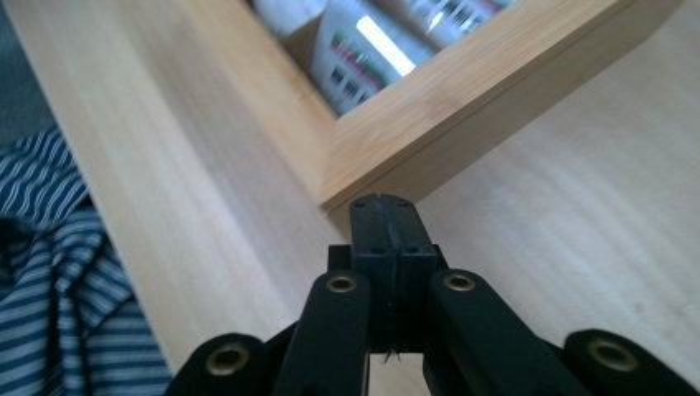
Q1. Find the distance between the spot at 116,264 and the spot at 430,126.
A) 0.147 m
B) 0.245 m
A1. B

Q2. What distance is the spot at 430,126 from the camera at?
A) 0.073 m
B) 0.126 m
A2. B

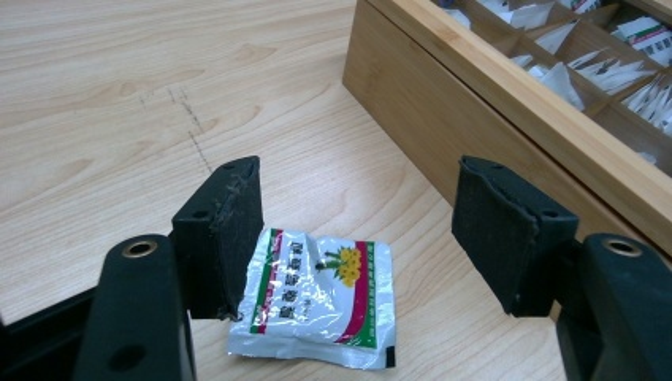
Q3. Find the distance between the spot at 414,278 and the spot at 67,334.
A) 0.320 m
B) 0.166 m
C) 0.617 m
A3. B

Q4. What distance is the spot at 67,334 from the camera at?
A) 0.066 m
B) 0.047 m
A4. A

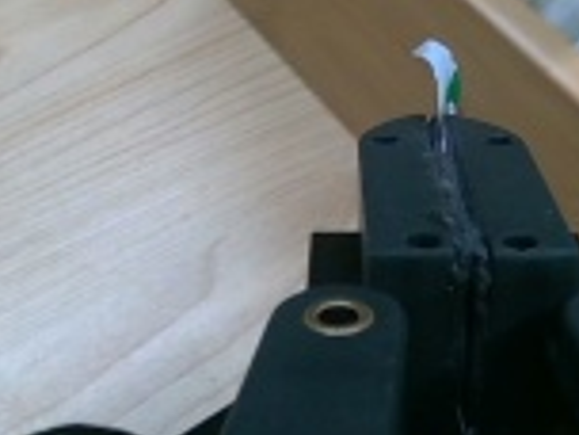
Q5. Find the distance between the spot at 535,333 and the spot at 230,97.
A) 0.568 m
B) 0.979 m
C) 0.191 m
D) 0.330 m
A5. C

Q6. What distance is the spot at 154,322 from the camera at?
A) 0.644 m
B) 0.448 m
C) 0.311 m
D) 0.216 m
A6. D

